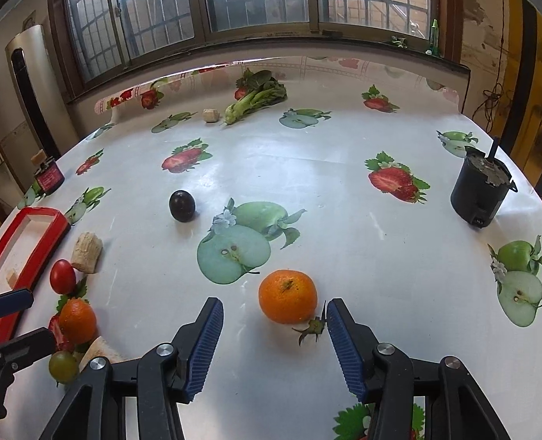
* **nearest pick (point x=116, y=378, point x=406, y=300):** point x=116, y=378
* **nearest pick (point x=177, y=192, point x=392, y=77):** point x=177, y=192
* **nearest pick (point x=418, y=144, point x=295, y=309):** point x=295, y=309
* **point-to-point distance point x=177, y=192–point x=418, y=144:** 324 millimetres
